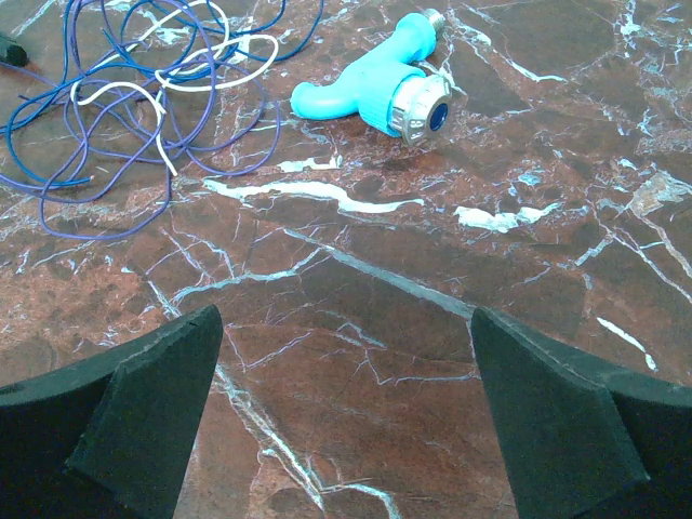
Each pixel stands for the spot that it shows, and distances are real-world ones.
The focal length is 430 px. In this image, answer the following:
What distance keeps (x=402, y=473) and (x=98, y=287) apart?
0.177m

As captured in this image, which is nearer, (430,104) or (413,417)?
(413,417)

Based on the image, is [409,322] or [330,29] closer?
[409,322]

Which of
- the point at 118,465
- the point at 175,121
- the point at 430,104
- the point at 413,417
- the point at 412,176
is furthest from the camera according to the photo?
the point at 175,121

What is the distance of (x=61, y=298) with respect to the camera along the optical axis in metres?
0.219

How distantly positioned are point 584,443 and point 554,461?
15 mm

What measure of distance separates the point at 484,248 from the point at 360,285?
6.7cm

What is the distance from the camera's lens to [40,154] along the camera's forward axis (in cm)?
26.2

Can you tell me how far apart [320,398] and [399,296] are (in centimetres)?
6.1

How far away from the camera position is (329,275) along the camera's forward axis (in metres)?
0.217

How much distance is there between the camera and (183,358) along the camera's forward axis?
11.8cm

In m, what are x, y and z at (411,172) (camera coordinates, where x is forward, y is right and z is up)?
(0.241, 0.036, 0.051)

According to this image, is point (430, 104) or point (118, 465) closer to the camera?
point (118, 465)

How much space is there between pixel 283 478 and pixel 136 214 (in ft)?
0.532

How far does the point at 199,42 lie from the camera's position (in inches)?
11.73

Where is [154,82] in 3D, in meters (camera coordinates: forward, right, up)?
(0.282, -0.130, 0.121)

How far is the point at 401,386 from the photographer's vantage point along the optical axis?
192 millimetres

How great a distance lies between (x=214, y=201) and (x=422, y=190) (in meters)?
0.117

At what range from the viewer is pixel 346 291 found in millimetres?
213

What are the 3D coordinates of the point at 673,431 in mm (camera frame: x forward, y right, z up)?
(60, 47, -24)

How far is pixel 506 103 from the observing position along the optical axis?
0.259 metres

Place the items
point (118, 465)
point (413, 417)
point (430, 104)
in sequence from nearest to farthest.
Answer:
point (118, 465), point (413, 417), point (430, 104)

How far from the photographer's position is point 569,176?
0.768ft
